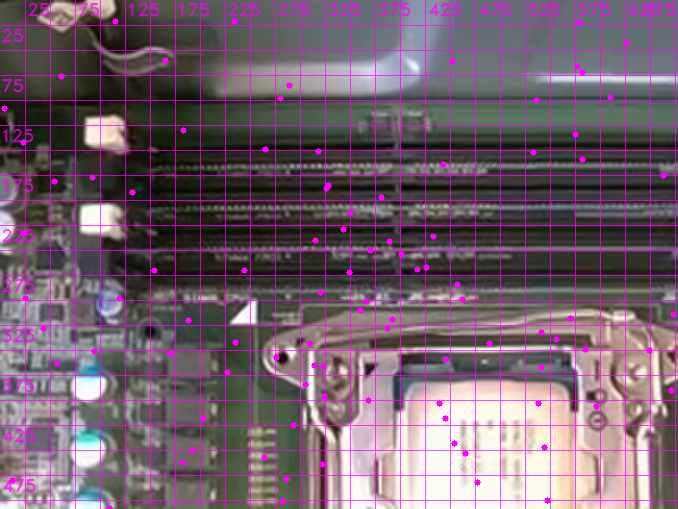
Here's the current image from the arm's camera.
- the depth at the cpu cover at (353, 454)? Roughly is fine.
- It's 215 millimeters away.
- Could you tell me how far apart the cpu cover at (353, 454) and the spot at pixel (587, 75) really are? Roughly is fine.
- Estimated: 103 millimeters.
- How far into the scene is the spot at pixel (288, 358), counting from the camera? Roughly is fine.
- 224 millimeters from the camera.
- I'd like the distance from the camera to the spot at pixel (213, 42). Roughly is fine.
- 217 millimeters from the camera.
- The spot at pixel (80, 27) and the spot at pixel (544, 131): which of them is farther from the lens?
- The farther one is the spot at pixel (544, 131).
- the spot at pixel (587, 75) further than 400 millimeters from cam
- no
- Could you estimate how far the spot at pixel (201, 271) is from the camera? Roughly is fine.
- I'd estimate 226 millimeters.
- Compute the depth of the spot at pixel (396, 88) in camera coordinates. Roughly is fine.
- Close to 236 millimeters.
